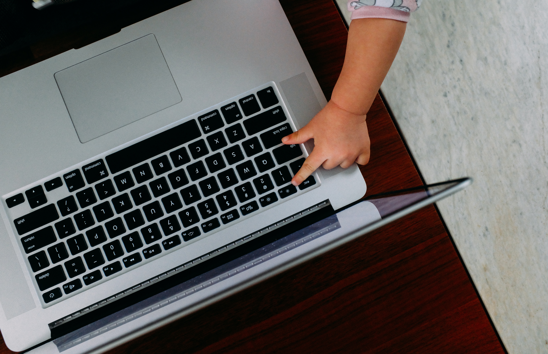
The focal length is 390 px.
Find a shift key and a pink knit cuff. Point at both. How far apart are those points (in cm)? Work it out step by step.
Shift key: pixel (36, 219), depth ~ 35.9 cm
Pink knit cuff: pixel (379, 13), depth ~ 35.5 cm
Offset across the image ~ 36.2 cm
Depth offset = 35.9 - 35.5 = 0.4 cm
Total distance = sqrt(offset across the image**2 + depth offset**2) = sqrt(36.2**2 + 0.4**2) = 36.2 cm
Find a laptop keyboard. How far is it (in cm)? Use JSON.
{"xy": [159, 194], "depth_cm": 36.2}
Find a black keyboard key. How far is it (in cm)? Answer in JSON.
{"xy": [153, 146], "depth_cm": 37.1}
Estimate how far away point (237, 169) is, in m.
0.366
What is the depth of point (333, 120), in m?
0.380
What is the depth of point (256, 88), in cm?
38.1
